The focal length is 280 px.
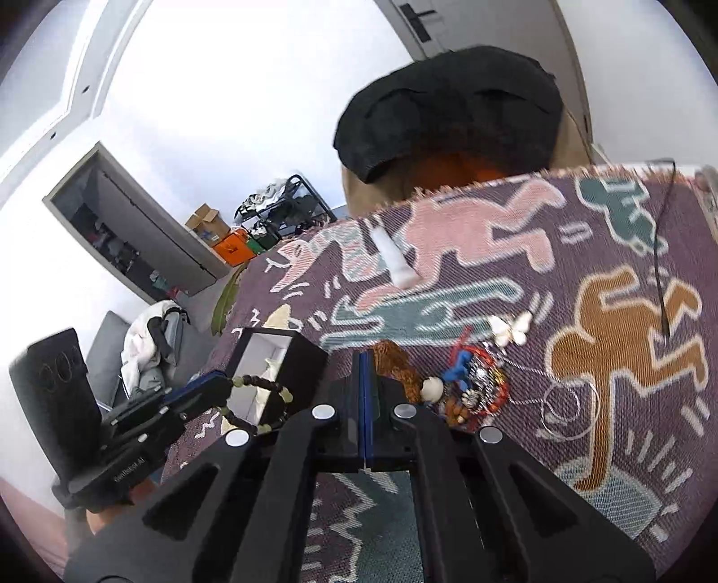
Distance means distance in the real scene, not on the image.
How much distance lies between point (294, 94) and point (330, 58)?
0.331 meters

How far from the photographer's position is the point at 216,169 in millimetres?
1862

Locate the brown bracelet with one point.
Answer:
(396, 363)

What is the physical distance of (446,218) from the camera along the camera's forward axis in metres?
0.333

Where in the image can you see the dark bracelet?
[256,403]

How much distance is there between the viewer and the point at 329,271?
1.363 ft

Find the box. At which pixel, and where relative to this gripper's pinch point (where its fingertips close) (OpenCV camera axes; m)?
(305, 358), offset (-0.059, 0.040, 0.155)

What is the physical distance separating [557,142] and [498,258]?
29.9cm

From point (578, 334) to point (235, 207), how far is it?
252.3cm

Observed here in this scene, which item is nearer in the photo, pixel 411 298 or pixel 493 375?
pixel 493 375

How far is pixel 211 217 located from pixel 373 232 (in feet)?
7.889

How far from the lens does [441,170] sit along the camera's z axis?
0.508 m

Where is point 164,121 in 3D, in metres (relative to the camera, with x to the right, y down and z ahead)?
(-1.533, -1.309, 1.464)

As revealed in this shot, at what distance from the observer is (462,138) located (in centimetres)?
43.6

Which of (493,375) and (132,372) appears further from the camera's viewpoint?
(132,372)

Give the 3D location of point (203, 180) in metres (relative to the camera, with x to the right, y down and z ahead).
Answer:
(-1.351, -0.923, 1.976)

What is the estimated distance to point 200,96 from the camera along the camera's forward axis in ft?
4.321

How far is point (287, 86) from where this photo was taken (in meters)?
1.275

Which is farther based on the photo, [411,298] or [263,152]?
[263,152]

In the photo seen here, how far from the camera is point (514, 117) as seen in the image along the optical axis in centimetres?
35.1
